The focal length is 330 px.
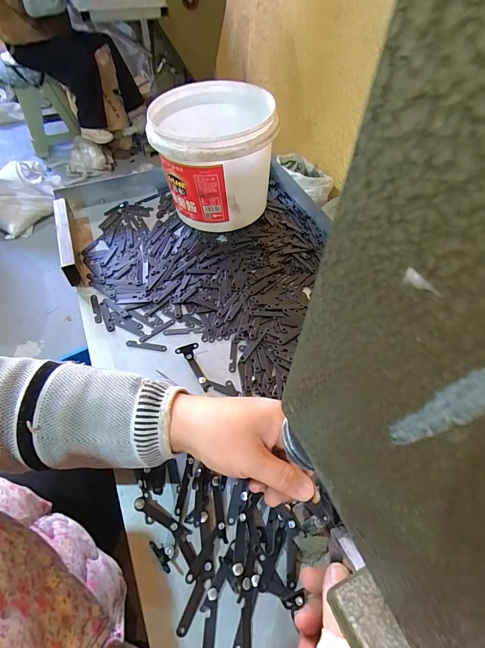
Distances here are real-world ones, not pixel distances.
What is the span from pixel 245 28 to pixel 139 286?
227.3 centimetres

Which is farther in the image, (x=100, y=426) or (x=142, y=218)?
(x=142, y=218)

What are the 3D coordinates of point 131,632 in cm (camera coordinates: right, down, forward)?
(-12.4, 34.4, 36.9)

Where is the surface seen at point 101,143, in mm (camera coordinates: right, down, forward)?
(-886, -1131, 2067)

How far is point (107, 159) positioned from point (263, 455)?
235.0 centimetres

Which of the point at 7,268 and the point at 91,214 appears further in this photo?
the point at 7,268

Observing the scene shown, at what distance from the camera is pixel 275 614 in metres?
0.266

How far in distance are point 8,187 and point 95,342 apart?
5.753ft

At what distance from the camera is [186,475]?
32.6 cm

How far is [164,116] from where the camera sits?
53.2 centimetres

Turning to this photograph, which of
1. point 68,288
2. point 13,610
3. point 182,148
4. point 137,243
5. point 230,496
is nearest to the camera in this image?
point 13,610

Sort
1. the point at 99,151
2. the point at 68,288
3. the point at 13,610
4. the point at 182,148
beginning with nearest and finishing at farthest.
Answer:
the point at 13,610
the point at 182,148
the point at 68,288
the point at 99,151

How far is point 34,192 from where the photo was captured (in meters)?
1.704

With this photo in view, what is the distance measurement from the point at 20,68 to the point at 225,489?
2657 mm

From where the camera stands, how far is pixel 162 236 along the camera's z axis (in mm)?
545

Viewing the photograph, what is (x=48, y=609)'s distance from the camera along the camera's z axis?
23.9 cm

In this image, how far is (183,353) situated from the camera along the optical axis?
15.97 inches

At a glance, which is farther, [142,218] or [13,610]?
[142,218]

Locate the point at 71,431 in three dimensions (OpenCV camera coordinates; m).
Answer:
(-0.134, 0.085, 0.260)

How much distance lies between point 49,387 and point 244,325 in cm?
23.4

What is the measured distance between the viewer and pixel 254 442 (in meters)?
0.243

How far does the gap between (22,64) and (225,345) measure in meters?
2.570

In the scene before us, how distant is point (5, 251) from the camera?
1636mm
